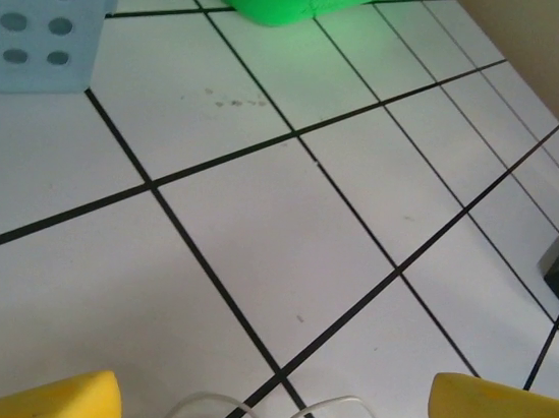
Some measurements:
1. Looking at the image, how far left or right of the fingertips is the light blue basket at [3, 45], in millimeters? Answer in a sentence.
Seen from the wrist camera, the light blue basket at [3, 45] is offset from the fingertips by 97 millimetres left.
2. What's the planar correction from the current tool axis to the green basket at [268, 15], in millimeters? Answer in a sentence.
The planar move that aligns the end effector with the green basket at [268, 15] is 3 millimetres left and 91 millimetres up.
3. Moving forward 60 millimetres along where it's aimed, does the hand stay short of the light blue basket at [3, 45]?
yes
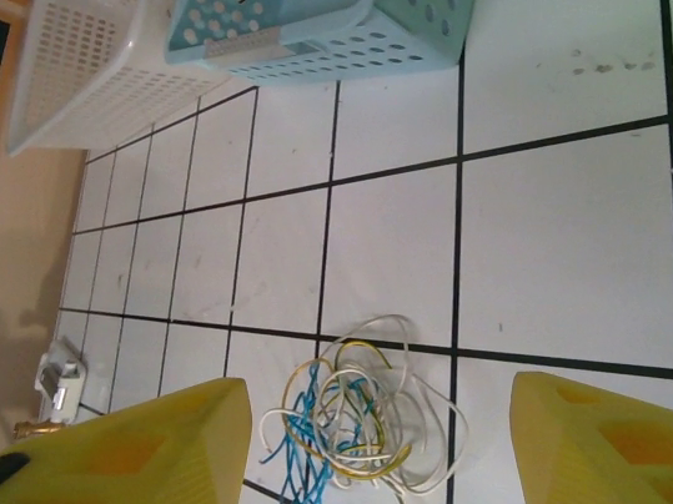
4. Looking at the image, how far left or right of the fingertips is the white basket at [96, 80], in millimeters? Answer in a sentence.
Seen from the wrist camera, the white basket is offset from the fingertips by 209 millimetres left.
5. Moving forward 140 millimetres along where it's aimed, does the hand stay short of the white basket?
yes
